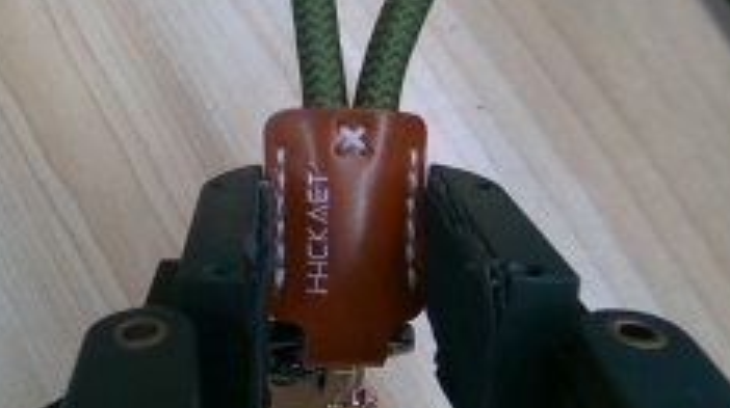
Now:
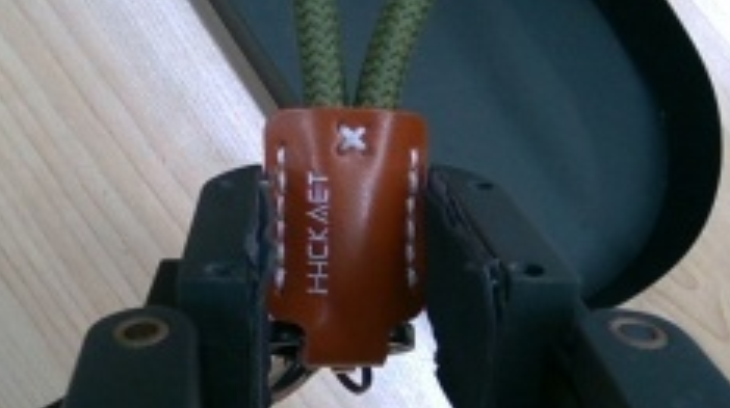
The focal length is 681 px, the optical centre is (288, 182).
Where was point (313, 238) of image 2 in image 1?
moved
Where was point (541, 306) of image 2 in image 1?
on the gripper
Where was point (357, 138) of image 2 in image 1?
moved
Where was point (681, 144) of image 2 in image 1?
out of view
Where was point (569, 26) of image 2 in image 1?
out of view
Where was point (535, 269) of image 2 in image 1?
on the gripper
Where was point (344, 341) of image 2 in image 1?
on the gripper
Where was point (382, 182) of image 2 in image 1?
moved
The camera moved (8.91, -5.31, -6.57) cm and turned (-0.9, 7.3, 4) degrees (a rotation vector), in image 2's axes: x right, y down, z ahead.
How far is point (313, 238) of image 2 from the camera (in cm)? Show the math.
Match in image 1: it moved, so can't triangulate
Depth by eye ≈ 9.4 cm
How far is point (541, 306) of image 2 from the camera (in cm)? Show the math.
Match in image 1: it moves with the camera, so can't triangulate
Depth by eye ≈ 7.4 cm
